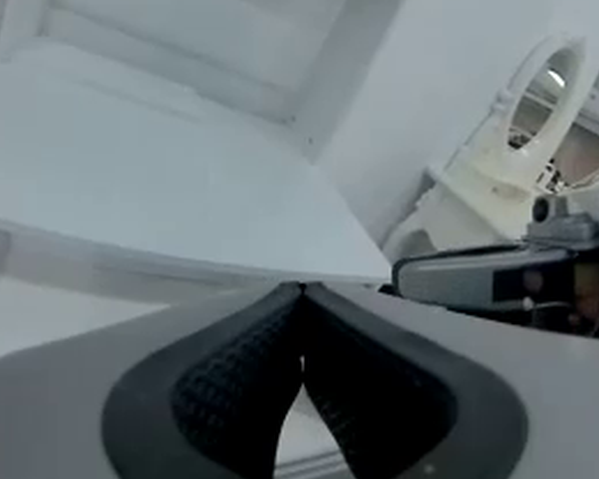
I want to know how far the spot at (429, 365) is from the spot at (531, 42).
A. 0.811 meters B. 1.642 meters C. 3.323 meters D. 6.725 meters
B
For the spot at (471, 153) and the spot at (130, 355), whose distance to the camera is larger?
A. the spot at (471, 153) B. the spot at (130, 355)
A
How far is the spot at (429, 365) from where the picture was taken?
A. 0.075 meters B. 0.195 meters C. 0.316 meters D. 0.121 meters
A
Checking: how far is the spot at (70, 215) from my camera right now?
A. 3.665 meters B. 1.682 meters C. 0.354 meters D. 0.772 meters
C
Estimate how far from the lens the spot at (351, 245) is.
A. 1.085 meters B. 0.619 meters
B
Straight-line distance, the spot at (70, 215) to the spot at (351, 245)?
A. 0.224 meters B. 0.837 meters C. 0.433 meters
C
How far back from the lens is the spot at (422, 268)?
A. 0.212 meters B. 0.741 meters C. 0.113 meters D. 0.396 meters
A
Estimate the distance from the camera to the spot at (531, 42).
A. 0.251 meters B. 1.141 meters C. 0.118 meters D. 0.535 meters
B
